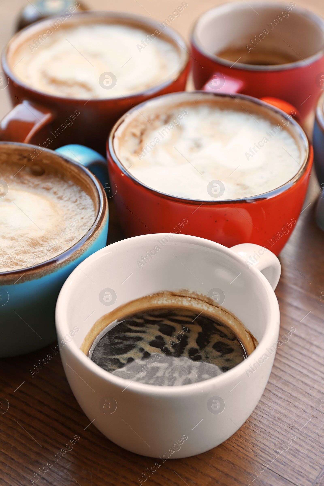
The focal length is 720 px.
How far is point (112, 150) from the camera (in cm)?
33.1
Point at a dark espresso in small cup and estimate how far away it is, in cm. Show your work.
Position in the image: (170, 340)
Endpoints: (83, 345), (255, 339)
Size in pixels = sqrt((255 - 83)^2 + (345 - 339)^2) = 172 px
Physical size: about 7.0 cm
Distance = focal length * physical size / size in pixels = 720 * 7.0 / 172 = 29.3 cm
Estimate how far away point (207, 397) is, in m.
0.243
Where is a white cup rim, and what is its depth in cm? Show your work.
Position in the image: (166, 389)
Endpoints: (57, 326), (277, 326)
Size in pixels = 277 - 57 = 220 px
Physical size: about 7.8 cm
Distance = focal length * physical size / size in pixels = 720 * 7.8 / 220 = 25.5 cm
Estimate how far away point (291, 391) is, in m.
0.300
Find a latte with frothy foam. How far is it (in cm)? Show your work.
Position in the image: (96, 61)
Endpoints: (12, 67), (179, 57)
Size in pixels = sqrt((179 - 12)^2 + (67 - 57)^2) = 167 px
Physical size: about 9.7 cm
Distance = focal length * physical size / size in pixels = 720 * 9.7 / 167 = 41.8 cm
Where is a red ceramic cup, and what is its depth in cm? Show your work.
Position in the image: (212, 214)
Endpoints: (116, 193), (304, 195)
Size in pixels = sqrt((304 - 116)^2 + (195 - 193)^2) = 188 px
Physical size: about 8.3 cm
Distance = focal length * physical size / size in pixels = 720 * 8.3 / 188 = 31.8 cm
